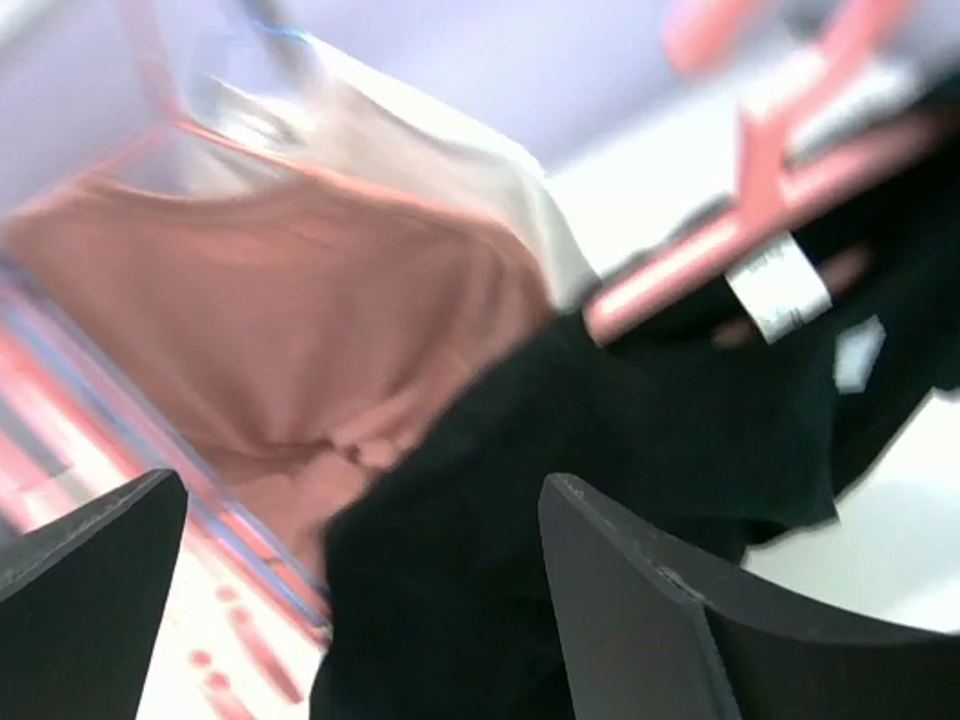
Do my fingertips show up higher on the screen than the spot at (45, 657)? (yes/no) Yes
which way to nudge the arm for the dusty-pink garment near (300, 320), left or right left
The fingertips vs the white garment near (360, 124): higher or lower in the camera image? Lower
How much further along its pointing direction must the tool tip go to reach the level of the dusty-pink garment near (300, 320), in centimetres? 30.6
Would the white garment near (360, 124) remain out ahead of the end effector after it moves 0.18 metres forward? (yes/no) Yes
